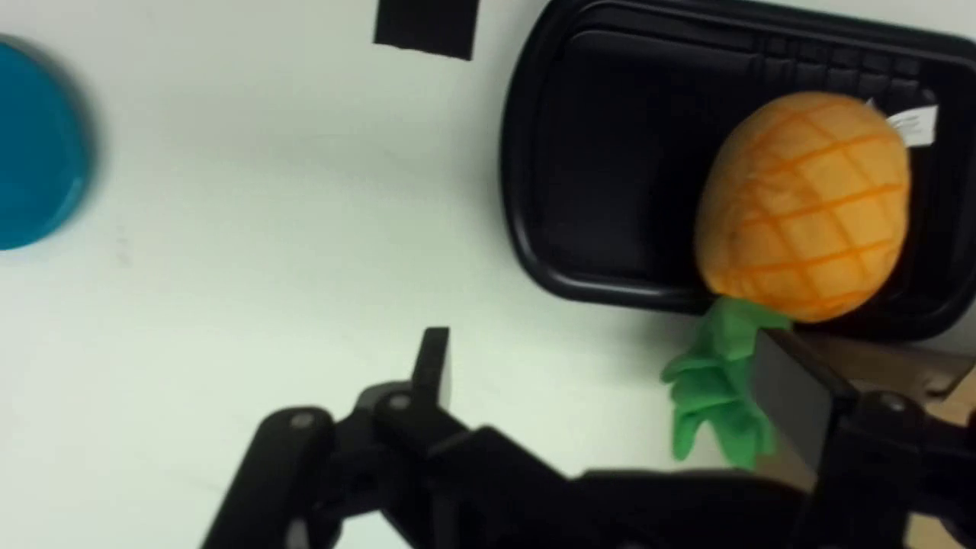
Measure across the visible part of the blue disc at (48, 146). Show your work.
True size ≈ 8.6 cm
Opposite edges: (48, 57), (48, 235)
Apparent size = 235 − 57 = 178 px
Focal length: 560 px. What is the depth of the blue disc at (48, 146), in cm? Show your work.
Distance = focal length × true size ÷ apparent size = 560 × 8.6 ÷ 178 = 27.1 cm
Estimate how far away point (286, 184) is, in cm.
28.2
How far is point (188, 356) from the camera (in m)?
0.283
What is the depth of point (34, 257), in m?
0.274
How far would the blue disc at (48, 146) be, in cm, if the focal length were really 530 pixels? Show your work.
Distance = focal length × true size ÷ apparent size = 530 × 8.6 ÷ 178 = 25.6 cm
